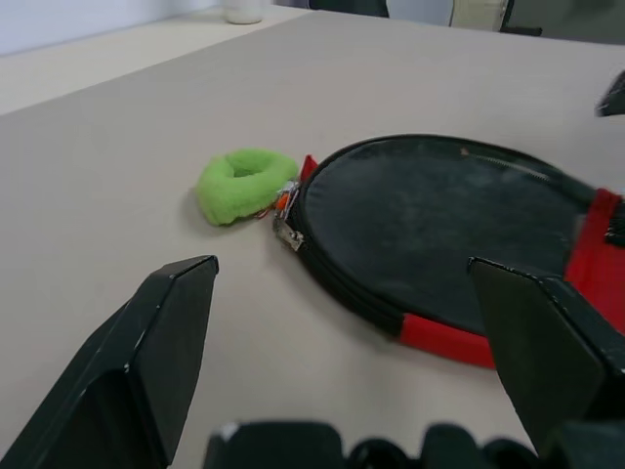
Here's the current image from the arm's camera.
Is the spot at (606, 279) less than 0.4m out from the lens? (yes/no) Yes
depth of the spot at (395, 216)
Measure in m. 0.220m
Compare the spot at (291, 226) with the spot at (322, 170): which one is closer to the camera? The spot at (291, 226)
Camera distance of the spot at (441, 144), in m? 0.277m
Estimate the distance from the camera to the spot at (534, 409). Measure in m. 0.074m
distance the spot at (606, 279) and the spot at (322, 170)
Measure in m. 0.166m
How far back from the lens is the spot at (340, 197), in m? 0.231m
